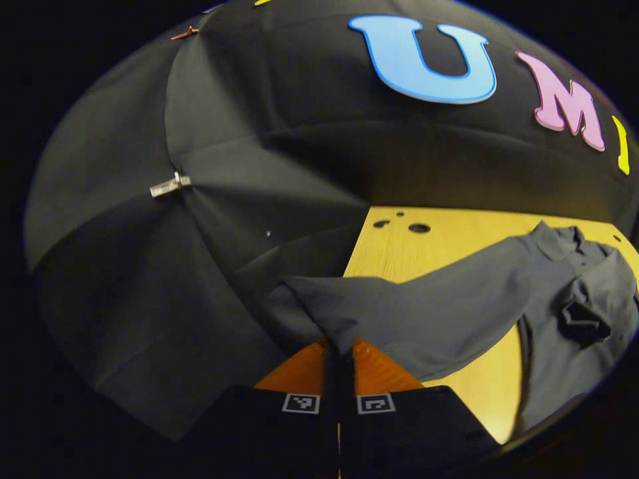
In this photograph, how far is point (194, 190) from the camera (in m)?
0.420

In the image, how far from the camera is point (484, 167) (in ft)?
1.230

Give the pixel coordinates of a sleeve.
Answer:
[381, 313]

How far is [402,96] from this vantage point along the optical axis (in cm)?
32.2

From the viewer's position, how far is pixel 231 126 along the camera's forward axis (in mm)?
416

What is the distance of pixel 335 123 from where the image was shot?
410 millimetres

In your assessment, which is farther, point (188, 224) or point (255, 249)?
point (255, 249)

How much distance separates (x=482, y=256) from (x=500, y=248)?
62 millimetres

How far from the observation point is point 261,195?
506mm

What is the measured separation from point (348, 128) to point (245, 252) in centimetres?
42.1

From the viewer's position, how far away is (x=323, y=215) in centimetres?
57.3

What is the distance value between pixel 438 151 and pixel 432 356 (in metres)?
0.466

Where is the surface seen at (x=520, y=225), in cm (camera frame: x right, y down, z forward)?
(52.0, -4.6, 37.0)

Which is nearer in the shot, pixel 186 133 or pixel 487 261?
pixel 487 261

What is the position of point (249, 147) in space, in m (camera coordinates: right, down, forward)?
(-0.177, -0.256, 0.459)

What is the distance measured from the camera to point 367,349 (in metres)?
0.114

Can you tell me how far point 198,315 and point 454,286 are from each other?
0.522 meters

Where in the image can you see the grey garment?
(587, 299)

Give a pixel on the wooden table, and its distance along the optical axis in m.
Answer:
(441, 237), 0.404 m

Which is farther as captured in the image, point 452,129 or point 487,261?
point 452,129
